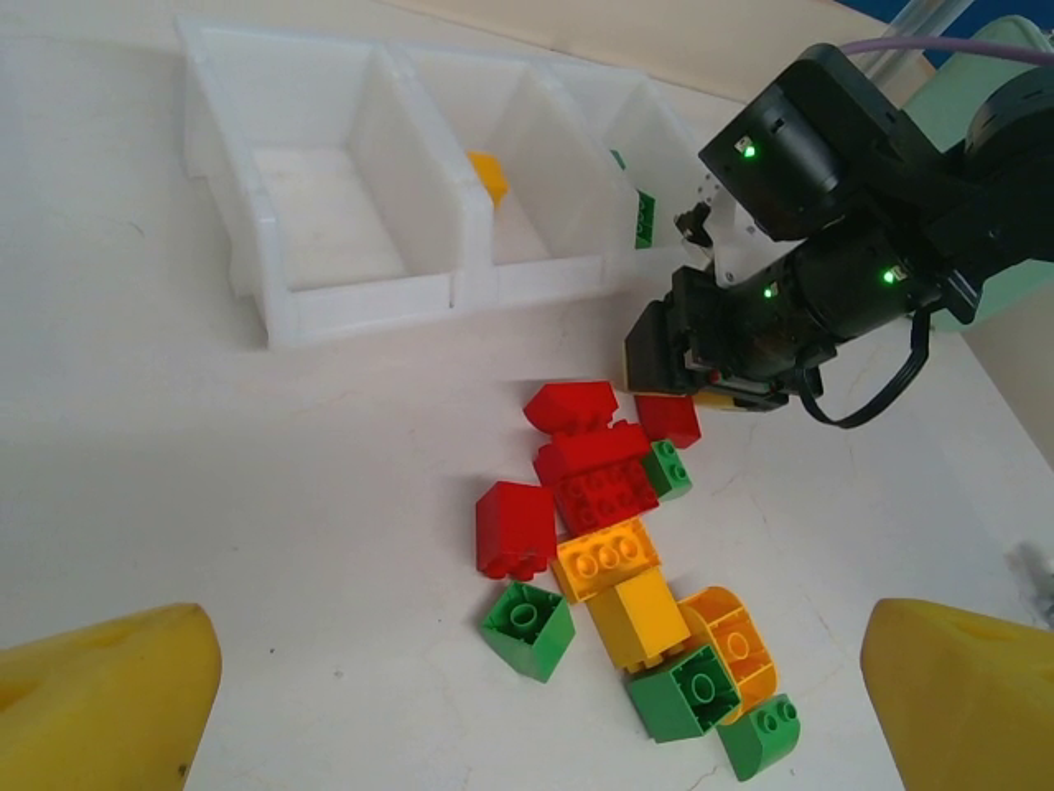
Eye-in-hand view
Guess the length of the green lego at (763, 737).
0.040 metres
